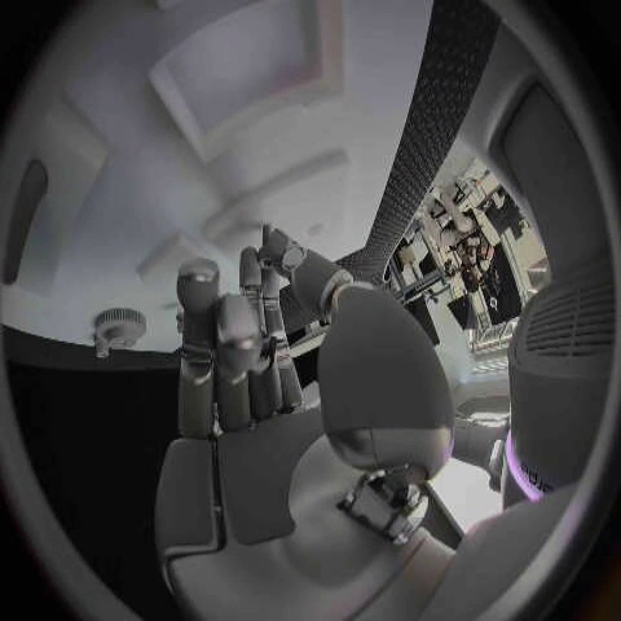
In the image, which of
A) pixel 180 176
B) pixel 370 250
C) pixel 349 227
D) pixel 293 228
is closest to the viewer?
pixel 180 176

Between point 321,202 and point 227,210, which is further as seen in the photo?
point 321,202

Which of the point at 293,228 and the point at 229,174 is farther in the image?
the point at 293,228

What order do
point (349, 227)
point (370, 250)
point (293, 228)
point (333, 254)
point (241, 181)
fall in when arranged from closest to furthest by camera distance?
1. point (241, 181)
2. point (293, 228)
3. point (349, 227)
4. point (333, 254)
5. point (370, 250)

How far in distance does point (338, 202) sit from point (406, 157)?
0.08 meters

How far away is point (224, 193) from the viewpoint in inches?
3.66

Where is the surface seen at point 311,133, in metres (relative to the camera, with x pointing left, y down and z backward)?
(-0.003, -0.082, -0.082)

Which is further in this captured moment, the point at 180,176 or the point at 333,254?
the point at 333,254

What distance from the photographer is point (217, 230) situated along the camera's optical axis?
11.4 cm

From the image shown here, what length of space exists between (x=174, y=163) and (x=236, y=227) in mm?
59

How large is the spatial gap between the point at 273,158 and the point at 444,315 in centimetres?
406.5

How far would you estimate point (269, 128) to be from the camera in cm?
7.1

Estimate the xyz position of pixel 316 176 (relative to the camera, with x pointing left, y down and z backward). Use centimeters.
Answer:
(-0.7, -7.5, -10.8)

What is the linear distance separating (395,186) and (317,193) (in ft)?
0.34

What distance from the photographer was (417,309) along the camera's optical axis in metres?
1.11

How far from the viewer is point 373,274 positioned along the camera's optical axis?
436 millimetres

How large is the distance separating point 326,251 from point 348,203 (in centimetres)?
7.1

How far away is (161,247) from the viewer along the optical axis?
9.7 centimetres

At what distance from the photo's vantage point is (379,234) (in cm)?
25.0

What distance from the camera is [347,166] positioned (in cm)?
11.2

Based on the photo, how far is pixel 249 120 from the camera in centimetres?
6.3

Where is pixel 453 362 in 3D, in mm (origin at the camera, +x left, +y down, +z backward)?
(-3129, 899, -2843)

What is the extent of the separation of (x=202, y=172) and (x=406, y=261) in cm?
139.8
